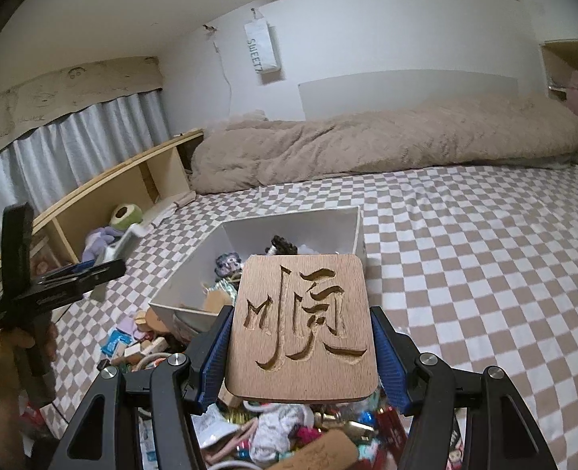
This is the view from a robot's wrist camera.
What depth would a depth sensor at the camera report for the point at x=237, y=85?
1.155 m
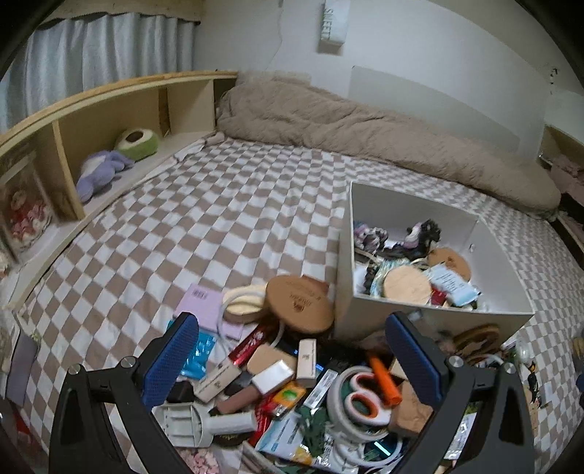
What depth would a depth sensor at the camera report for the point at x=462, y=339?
0.198 m
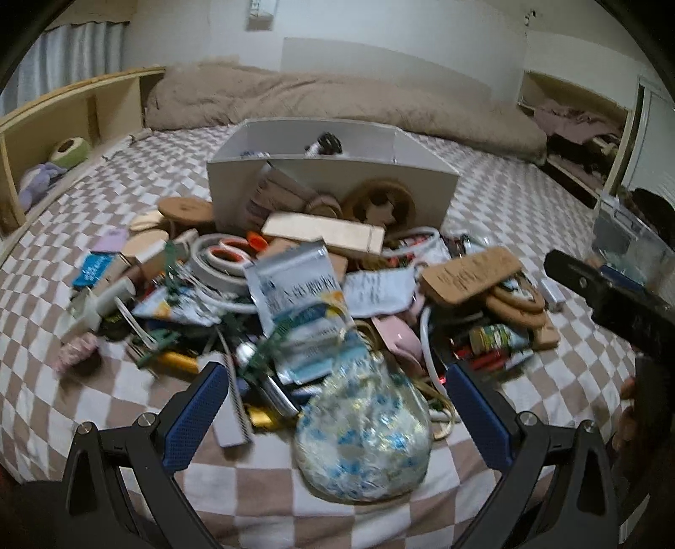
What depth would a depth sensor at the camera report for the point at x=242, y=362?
0.173 m
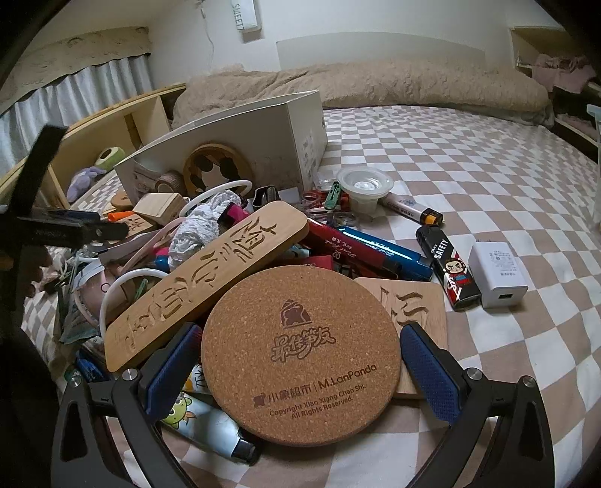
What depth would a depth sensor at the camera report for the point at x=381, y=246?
0.165 m
